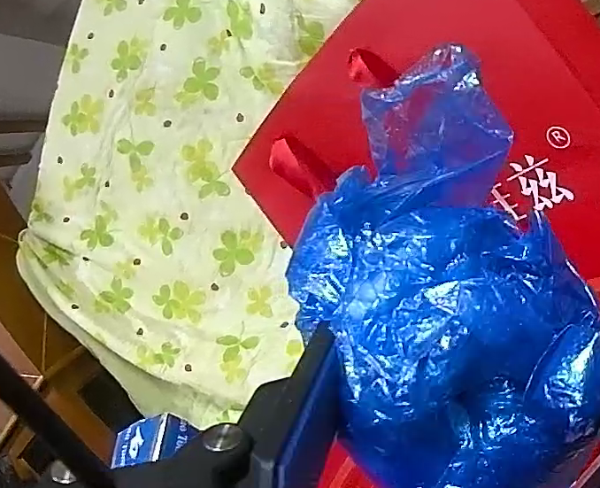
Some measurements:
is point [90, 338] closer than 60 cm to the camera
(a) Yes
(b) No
(b) No

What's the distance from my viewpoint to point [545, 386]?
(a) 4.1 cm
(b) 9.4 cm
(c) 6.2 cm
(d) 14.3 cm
(b) 9.4 cm

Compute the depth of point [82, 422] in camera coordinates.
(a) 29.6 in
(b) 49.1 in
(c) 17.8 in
(b) 49.1 in

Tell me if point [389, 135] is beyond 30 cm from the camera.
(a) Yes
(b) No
(b) No

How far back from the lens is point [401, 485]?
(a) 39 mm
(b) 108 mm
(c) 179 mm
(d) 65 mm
(b) 108 mm

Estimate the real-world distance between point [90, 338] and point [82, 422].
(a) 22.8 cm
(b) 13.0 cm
(a) 22.8 cm

